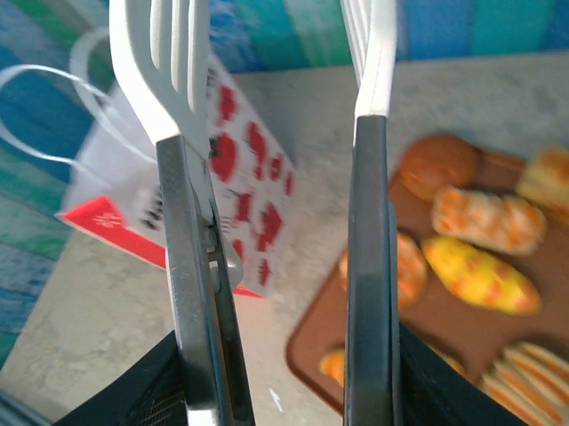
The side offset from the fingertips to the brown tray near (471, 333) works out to 204 mm to the right.
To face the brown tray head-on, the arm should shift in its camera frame down.
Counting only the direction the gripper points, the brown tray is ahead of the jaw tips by 211 mm.
